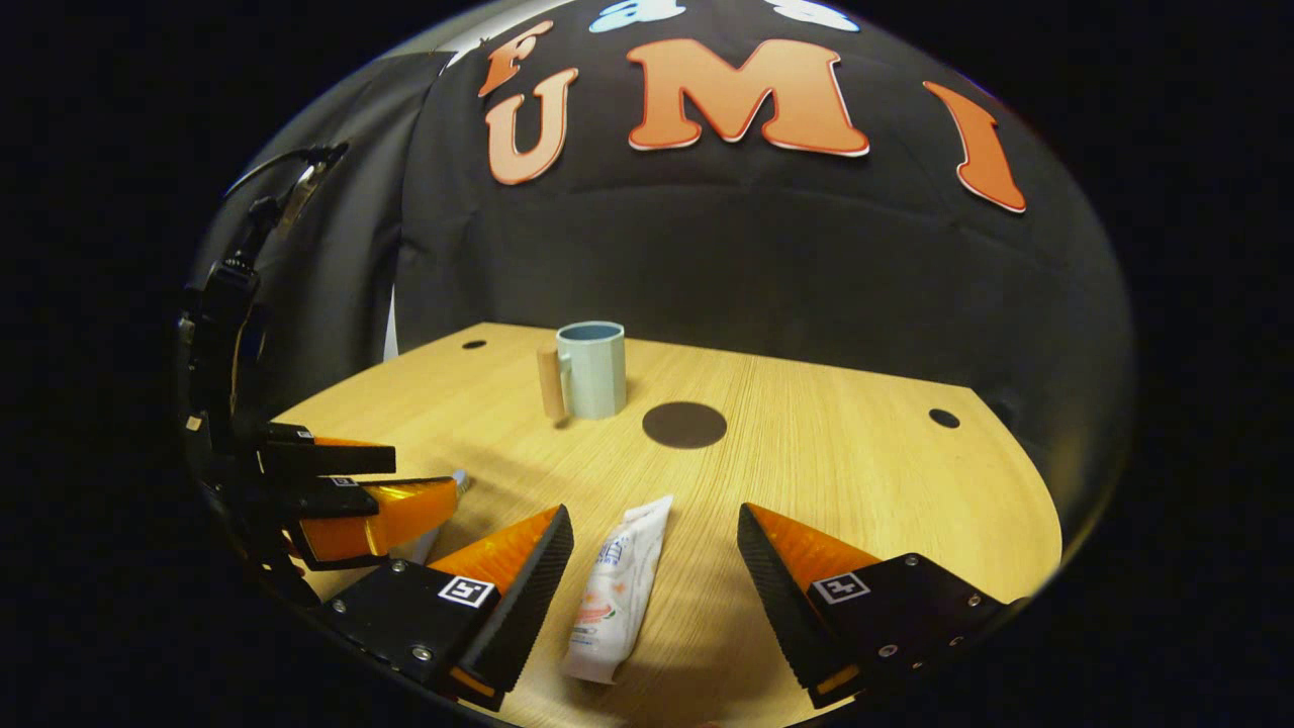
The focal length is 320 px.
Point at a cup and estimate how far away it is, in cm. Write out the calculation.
Location: (591, 369)
Edge pixels: (539, 371), (624, 369)
Size in pixels = sqrt((624 - 539)^2 + (371 - 369)^2) = 85 px
True size ≈ 9.3 cm
Depth = focal length * true size / size in pixels = 320 * 9.3 / 85 = 35.0 cm
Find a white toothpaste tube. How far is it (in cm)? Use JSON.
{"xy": [619, 586], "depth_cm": 15.8}
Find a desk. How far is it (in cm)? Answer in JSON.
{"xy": [859, 475], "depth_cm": 26.0}
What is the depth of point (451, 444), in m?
0.315
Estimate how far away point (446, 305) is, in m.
0.752
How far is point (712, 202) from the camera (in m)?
0.408
